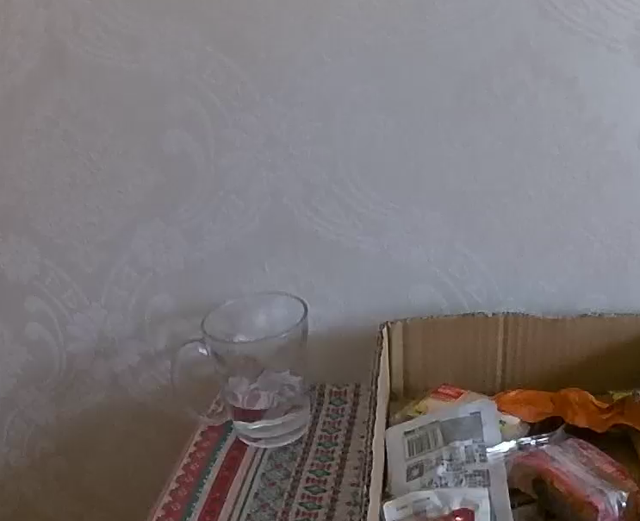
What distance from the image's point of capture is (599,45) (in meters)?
0.41

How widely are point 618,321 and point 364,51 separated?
0.27 meters

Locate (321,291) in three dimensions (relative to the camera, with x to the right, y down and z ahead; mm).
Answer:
(1, 24, 500)

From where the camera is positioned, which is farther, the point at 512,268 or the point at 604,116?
the point at 512,268

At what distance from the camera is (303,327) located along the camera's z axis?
45.6 cm

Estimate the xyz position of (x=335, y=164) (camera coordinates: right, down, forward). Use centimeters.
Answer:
(1.0, -7.1, 46.7)

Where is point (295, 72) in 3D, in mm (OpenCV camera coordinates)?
(-19, -137, 449)

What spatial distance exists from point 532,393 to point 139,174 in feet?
1.13

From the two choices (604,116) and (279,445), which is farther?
(279,445)

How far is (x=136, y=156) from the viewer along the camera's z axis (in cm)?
48.8

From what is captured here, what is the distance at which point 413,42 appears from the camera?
0.43 m

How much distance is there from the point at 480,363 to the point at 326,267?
138 mm

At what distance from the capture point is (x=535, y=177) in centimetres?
44.4

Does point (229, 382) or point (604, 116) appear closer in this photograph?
point (604, 116)

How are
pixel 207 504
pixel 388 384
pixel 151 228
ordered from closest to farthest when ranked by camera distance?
1. pixel 207 504
2. pixel 388 384
3. pixel 151 228

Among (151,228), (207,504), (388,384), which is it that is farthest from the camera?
(151,228)

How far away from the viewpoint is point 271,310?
1.582 ft

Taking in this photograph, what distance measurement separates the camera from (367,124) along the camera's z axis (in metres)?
0.45

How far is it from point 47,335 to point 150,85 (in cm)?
24.8

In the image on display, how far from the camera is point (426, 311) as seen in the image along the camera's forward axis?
1.613 feet

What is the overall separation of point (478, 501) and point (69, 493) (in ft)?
1.57

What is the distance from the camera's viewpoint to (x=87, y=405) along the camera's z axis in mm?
576

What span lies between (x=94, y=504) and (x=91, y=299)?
9.45 inches
